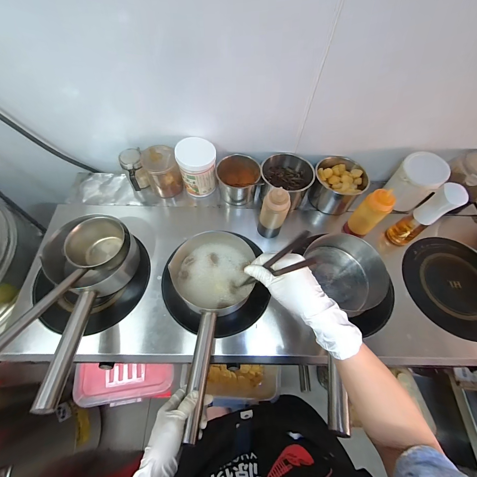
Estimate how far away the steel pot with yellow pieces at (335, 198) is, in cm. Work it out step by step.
Endpoints: (311, 186), (368, 186)
Physical size ≈ 18.6 cm
Size in pixels = 368 - 311 = 57 px
Focal length ≈ 240 px
Depth = focal length · physical size / size in pixels = 240 · 18.6 / 57 = 78.3 cm
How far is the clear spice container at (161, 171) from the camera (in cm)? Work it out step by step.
Endpoints: (154, 145), (170, 198)
Physical size ≈ 17.6 cm
Size in pixels = √((170 - 154)² + (198 - 145)²) = 55 px
Depth = focal length · physical size / size in pixels = 240 · 17.6 / 55 = 76.8 cm
